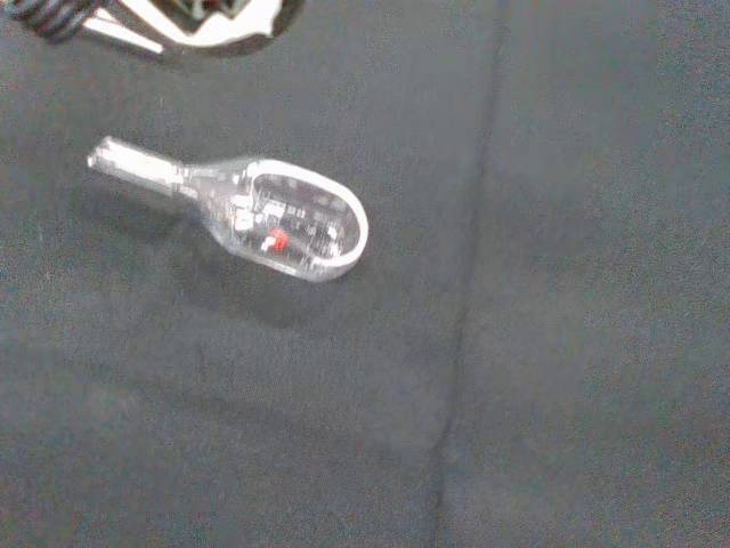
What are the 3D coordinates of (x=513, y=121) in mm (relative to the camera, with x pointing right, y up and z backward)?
(68, 71, -325)

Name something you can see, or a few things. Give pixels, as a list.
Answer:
- small clear scoop (267,218)

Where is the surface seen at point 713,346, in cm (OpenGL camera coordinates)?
(13.7, -2.8, -28.0)

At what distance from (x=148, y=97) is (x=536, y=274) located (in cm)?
17.7

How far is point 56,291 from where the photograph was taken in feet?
0.80

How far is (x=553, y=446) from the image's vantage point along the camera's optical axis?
24.6 cm

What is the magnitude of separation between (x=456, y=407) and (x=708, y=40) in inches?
10.68

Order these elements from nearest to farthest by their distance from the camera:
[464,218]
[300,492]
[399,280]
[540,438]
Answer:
[300,492]
[540,438]
[399,280]
[464,218]

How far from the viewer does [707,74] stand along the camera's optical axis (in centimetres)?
36.9

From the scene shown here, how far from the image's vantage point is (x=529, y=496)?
23.6 centimetres

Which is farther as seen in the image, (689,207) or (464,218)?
(689,207)

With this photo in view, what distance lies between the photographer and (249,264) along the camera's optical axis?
262 millimetres

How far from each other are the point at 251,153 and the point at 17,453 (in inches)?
5.56

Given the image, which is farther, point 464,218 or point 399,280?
point 464,218

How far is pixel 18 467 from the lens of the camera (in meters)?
0.21

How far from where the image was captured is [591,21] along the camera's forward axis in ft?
1.23

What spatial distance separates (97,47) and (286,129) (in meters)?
0.09

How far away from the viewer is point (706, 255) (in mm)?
304
